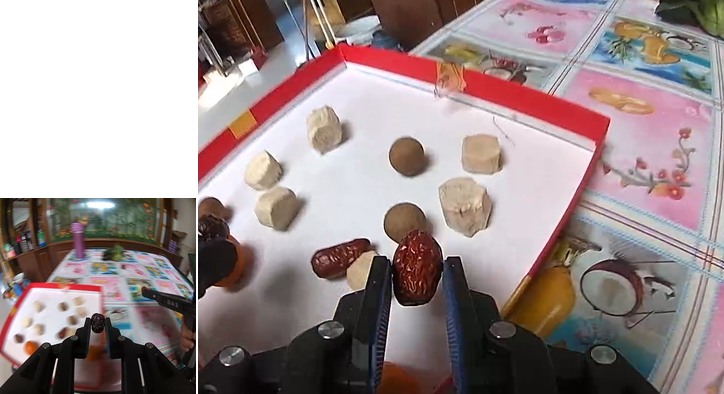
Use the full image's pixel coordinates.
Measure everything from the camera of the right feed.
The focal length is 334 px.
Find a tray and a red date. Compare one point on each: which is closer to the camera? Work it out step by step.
Tray: at (294, 296), depth ≈ 16.5 cm
Red date: at (416, 267), depth ≈ 11.7 cm
Depths: 11.7 < 16.5
Closer: red date
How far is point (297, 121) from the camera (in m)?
0.28
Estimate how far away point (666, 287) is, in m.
0.12
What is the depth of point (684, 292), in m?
0.12
